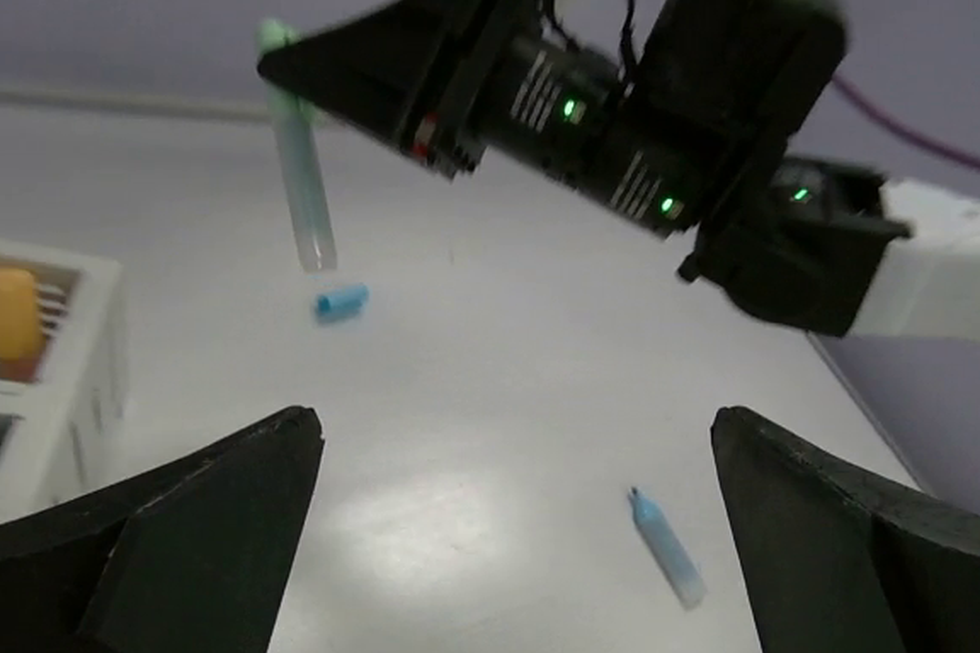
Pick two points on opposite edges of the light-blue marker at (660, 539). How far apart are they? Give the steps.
Physical size ≈ 10.4 cm
Edge pixels: (631, 491), (699, 603)
Apparent size = √((699 - 631)² + (603 - 491)²) = 131 px
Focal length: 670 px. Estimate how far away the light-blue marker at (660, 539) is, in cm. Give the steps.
Distance from the camera = focal length × physical size / apparent size = 670 × 10.4 / 131 = 53.2 cm
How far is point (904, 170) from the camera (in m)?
0.81
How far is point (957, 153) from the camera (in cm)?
75.8
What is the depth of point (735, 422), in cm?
13.6
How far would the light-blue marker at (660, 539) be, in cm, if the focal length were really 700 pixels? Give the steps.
Distance from the camera = focal length × physical size / apparent size = 700 × 10.4 / 131 = 55.6 cm
